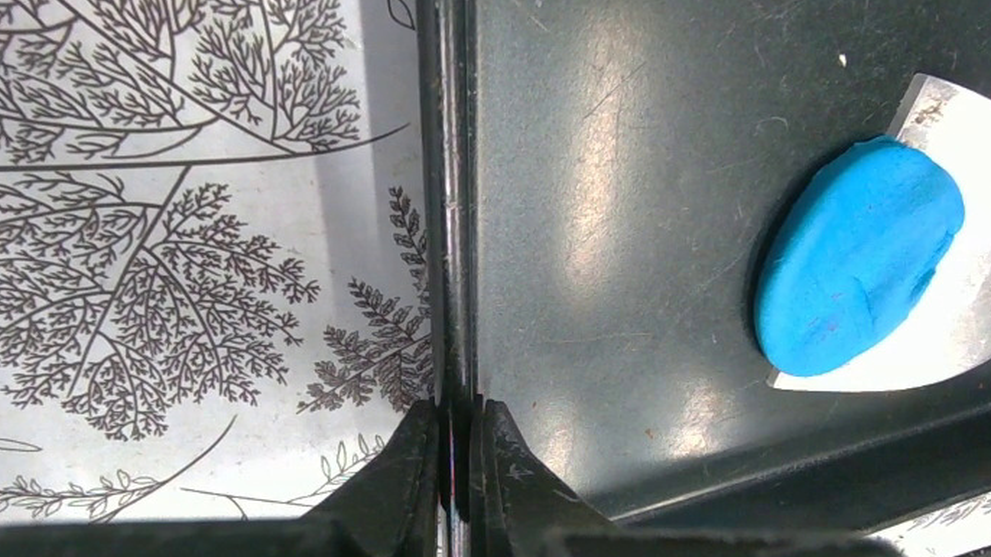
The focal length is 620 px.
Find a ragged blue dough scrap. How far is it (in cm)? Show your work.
Position in the image: (876, 218)
Edges: (788, 372), (915, 149)
Apparent size = sqrt((915 - 788)^2 + (372 - 149)^2) = 257 px
Physical size ≈ 6.6 cm
Distance = focal length * physical size / apparent size = 620 * 6.6 / 257 = 15.9 cm
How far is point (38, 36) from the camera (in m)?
0.093
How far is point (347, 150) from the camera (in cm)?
11.7
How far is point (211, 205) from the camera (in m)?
0.113
